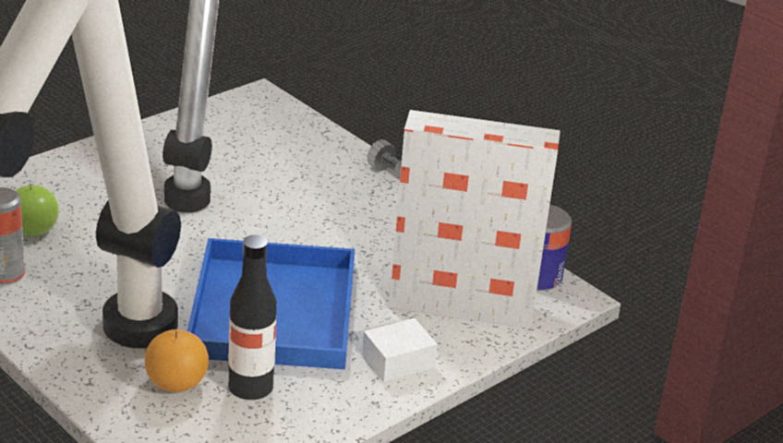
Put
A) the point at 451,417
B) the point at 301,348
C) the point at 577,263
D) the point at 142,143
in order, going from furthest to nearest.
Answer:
1. the point at 577,263
2. the point at 451,417
3. the point at 301,348
4. the point at 142,143

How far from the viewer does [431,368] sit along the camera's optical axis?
213.0 centimetres

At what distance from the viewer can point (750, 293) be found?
304.2 centimetres

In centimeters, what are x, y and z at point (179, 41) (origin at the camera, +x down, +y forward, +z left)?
(-53.4, 464.8, 63.1)

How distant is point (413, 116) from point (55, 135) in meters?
2.234

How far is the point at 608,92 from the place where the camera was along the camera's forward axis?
4.572m

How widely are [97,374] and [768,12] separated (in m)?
1.355

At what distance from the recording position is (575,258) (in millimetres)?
3826

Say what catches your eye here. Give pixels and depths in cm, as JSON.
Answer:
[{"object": "box", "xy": [399, 350], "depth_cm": 209.2}, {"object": "tray", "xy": [300, 295], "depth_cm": 224.6}]

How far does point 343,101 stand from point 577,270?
3.207ft

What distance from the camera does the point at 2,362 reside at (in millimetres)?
2102

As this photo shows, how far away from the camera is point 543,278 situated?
2.288m

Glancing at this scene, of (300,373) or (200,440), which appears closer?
(200,440)

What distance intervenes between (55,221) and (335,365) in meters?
0.511

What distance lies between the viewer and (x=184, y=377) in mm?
2010

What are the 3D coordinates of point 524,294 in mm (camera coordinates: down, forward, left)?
(103, 2194, -186)

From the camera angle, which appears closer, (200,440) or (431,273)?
(200,440)

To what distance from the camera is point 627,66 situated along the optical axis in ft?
15.494
